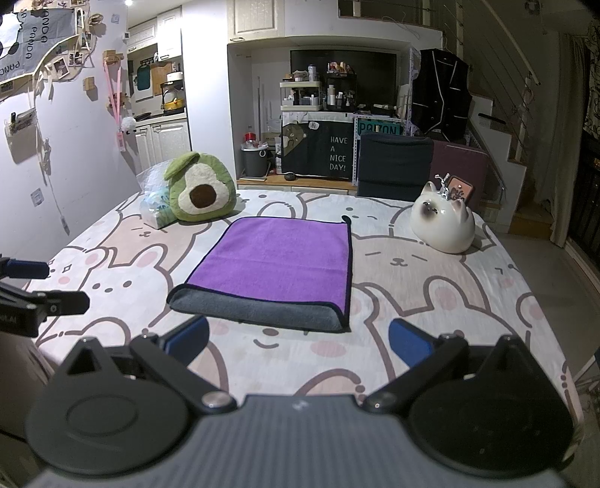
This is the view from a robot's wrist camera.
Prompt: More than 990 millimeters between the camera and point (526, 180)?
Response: Yes

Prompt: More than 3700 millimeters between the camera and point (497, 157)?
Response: No

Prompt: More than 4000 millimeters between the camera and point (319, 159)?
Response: No

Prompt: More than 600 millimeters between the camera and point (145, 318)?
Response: No

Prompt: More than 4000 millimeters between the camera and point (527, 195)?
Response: No

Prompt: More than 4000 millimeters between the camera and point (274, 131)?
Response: No

